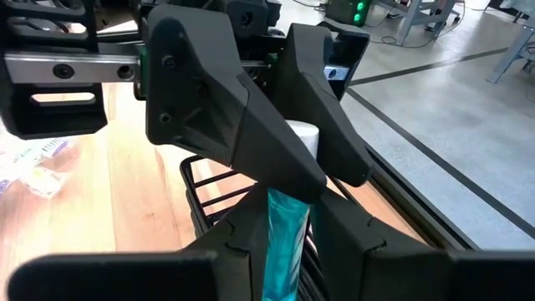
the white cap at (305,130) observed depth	10.1 centimetres
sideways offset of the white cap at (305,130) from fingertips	0.4 centimetres right
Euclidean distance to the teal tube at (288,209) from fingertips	1.2 centimetres
